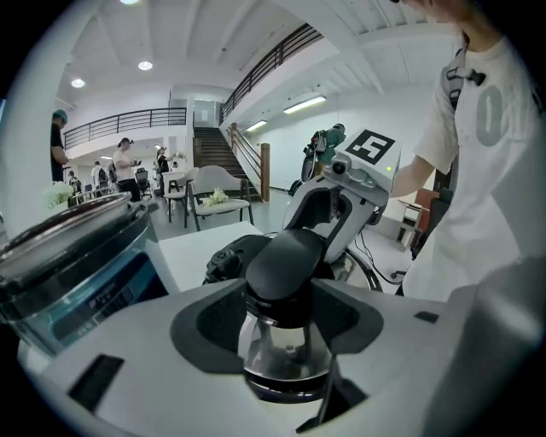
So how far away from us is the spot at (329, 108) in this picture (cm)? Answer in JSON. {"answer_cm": 233.6}
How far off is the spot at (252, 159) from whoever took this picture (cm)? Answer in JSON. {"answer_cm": 318.7}
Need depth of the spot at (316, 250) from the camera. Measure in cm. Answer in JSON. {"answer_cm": 12.2}
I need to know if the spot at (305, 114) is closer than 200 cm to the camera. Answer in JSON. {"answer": false}
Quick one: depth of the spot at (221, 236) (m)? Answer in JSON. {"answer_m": 0.475}
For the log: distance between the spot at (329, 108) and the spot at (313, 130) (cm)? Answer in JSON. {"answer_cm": 65.4}
